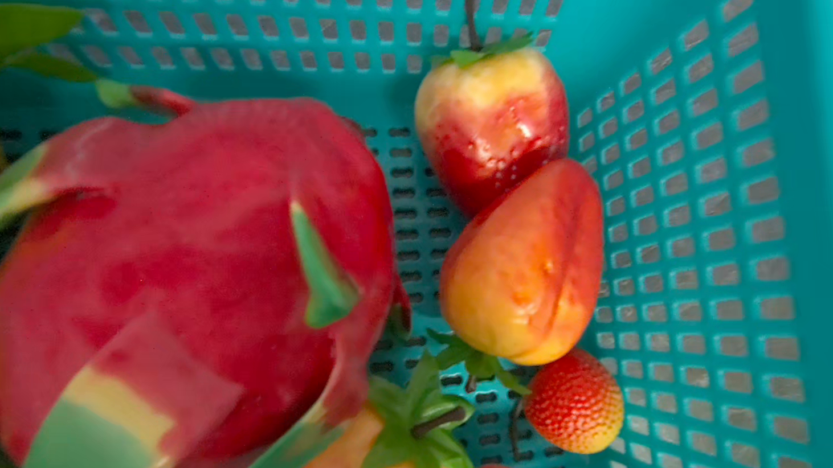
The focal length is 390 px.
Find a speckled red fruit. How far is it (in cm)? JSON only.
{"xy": [576, 401], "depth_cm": 15.2}
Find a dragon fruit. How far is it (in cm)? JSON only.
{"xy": [196, 270], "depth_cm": 7.7}
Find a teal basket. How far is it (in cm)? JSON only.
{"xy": [709, 52], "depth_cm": 12.1}
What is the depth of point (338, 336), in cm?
9.6
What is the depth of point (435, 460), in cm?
13.4
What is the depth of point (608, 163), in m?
0.166
